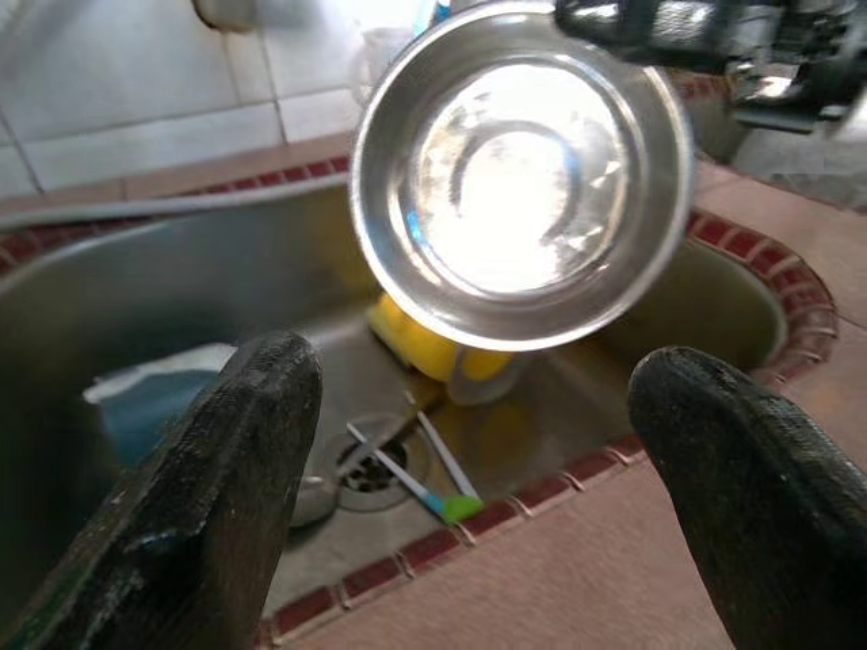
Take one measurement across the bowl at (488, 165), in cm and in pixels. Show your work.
Real size ~ 15.6 cm
Edge pixels: (374, 94), (660, 272)
Size in the image = sqrt((660 - 374)**2 + (272 - 94)**2) = 337 px
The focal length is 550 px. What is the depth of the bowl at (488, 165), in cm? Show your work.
Distance = focal length * real size / size in the image = 550 * 15.6 / 337 = 25.5 cm
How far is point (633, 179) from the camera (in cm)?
25.8
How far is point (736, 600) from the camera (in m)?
0.073
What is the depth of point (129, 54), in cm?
39.7
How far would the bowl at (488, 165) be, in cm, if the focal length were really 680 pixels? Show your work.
Distance = focal length * real size / size in the image = 680 * 15.6 / 337 = 31.5 cm
